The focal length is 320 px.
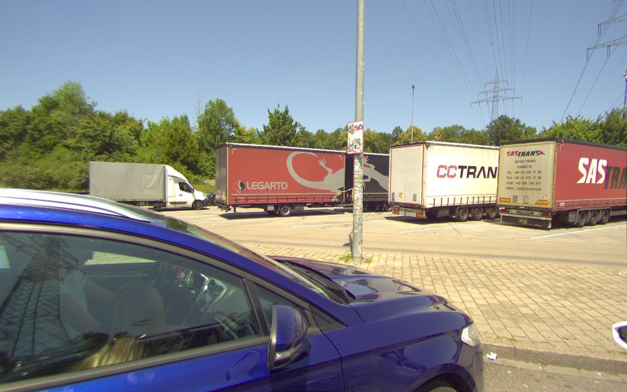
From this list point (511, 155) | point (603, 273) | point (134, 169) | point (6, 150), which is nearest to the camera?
point (603, 273)

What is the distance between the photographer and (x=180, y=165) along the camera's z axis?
107 ft

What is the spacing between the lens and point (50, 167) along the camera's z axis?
1100 inches

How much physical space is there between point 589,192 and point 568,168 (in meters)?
2.65

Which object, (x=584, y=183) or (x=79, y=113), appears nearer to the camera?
(x=584, y=183)

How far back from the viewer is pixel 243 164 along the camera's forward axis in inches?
698

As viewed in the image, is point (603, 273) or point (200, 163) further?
point (200, 163)

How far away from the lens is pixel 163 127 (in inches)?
1654

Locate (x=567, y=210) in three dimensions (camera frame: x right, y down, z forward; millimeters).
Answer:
(11981, 551, 15290)

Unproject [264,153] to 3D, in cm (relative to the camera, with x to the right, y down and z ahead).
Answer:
(-296, -244, 1834)

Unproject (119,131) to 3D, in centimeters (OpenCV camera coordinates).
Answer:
(-2408, -782, 3941)

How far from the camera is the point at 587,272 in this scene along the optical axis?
581 centimetres

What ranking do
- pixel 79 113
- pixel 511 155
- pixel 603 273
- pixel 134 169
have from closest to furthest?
pixel 603 273 < pixel 511 155 < pixel 134 169 < pixel 79 113

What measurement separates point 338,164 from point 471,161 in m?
7.75

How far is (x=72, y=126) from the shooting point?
36967 millimetres

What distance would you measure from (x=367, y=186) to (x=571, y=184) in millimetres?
11108

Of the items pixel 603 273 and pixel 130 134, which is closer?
pixel 603 273

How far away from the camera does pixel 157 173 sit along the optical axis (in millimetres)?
21973

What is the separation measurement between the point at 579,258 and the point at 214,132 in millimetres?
39688

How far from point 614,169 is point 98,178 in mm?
30299

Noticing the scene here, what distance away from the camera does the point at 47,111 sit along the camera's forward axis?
142 ft

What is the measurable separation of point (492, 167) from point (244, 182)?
14.2m

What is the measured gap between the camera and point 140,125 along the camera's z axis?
45.3 m
